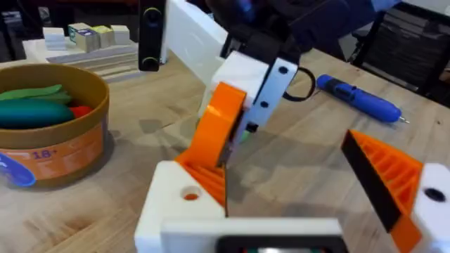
Tell me the distance from the viewpoint to the screwdriver.
598 mm
I'm about to grab the screwdriver. How wide is it?
41 mm
What is the distance between the screwdriver near (364, 101) and the small white plastic holder block near (53, 34), measured point to point?
647 mm
